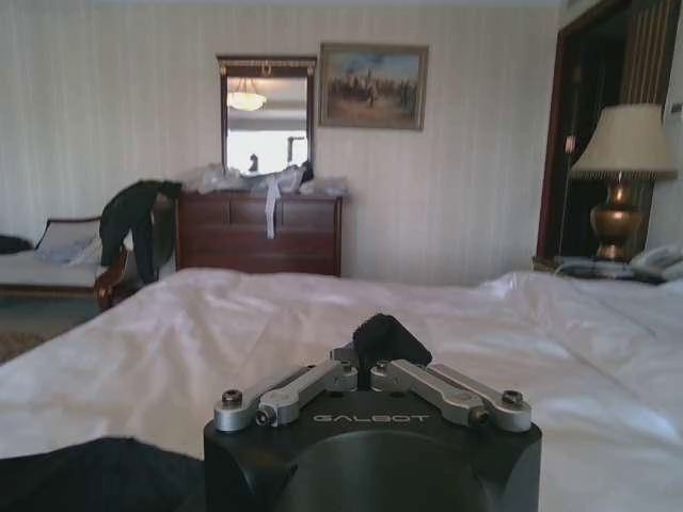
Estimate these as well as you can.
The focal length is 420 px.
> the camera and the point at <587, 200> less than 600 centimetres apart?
Yes.
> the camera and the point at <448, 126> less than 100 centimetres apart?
No.
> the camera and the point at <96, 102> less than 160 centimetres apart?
No.
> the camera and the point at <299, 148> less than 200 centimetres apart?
No.
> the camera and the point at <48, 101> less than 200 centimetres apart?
No.
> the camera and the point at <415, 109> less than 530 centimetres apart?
Yes.
